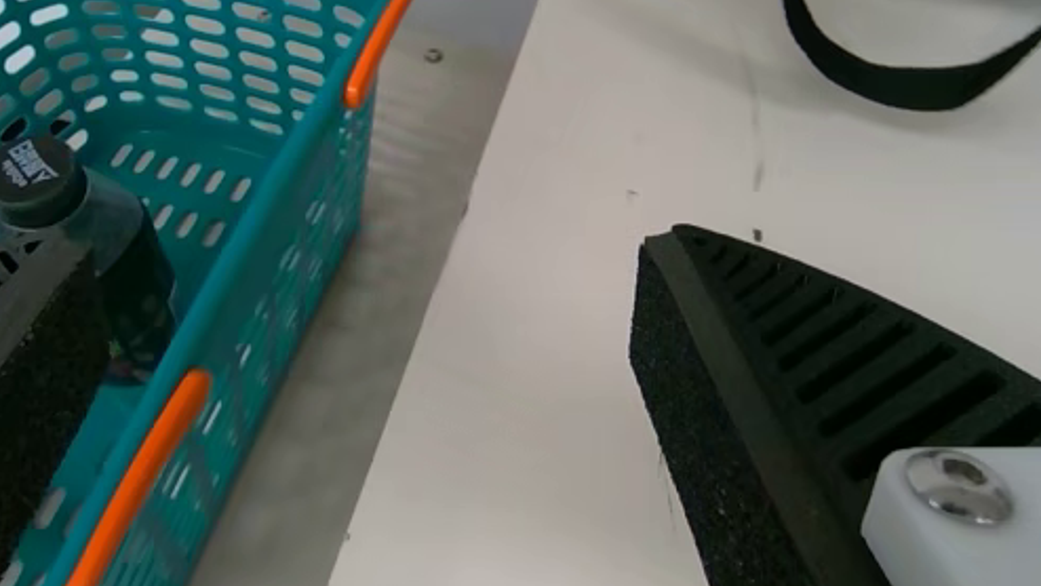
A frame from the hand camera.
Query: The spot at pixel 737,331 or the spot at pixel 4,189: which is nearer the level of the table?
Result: spot at pixel 4,189
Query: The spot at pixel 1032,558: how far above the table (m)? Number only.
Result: 0.244
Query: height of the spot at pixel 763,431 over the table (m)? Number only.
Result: 0.228
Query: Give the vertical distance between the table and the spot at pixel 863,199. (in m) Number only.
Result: 0.000
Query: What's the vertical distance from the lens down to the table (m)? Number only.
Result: 0.307
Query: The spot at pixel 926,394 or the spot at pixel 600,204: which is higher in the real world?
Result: spot at pixel 926,394
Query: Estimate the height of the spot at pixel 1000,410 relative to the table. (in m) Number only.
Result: 0.232
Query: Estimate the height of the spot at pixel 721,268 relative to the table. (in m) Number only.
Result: 0.214
